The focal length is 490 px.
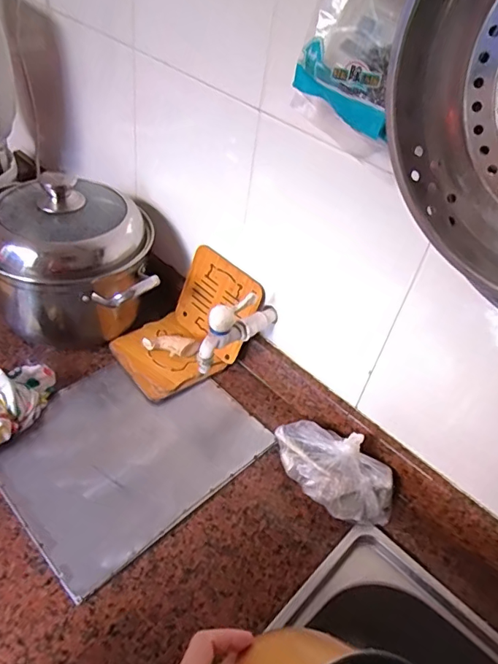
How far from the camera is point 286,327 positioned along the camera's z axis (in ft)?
2.336

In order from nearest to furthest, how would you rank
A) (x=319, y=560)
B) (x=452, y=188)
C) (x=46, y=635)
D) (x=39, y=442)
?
(x=452, y=188), (x=46, y=635), (x=319, y=560), (x=39, y=442)

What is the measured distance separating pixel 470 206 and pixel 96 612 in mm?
530

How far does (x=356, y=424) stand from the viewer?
25.70 inches

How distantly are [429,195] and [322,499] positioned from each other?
1.215 ft

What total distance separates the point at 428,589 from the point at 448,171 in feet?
1.504

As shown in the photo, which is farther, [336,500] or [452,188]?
[336,500]

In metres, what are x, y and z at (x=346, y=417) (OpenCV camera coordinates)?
(0.132, 0.116, 0.662)

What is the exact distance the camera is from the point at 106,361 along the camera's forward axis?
2.440 ft

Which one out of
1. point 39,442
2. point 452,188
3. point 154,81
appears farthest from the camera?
point 154,81

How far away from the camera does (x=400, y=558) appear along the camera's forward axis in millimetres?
579

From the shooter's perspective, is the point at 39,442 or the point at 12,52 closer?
the point at 39,442

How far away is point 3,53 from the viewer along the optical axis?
2.419 feet

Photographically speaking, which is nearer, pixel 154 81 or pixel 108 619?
pixel 108 619

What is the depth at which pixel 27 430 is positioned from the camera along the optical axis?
0.636 meters

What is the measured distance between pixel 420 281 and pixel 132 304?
42.7 centimetres

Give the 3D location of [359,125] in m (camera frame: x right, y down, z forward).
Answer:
(0.093, -0.173, 0.411)

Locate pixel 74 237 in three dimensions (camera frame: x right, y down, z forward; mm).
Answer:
(-231, -125, 648)

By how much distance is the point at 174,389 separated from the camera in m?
0.707

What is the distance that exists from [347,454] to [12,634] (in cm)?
40.0

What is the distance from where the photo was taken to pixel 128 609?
50.8 cm

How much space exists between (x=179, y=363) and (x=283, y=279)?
202mm

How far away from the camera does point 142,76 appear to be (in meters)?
0.703
